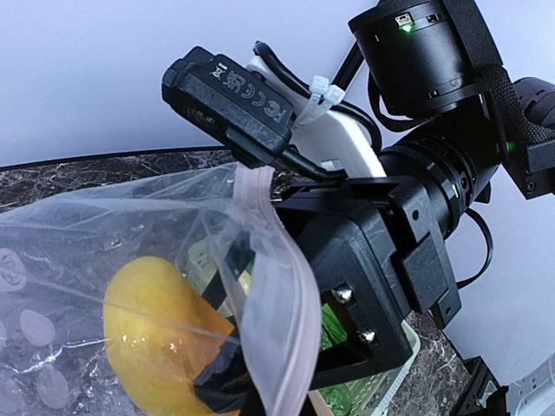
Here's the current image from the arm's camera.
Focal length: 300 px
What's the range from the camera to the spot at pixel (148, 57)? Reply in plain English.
In this image, the depth of the spot at pixel (148, 57) is roughly 42.1 centimeters.
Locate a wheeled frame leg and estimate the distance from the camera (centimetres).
I don't see a wheeled frame leg.
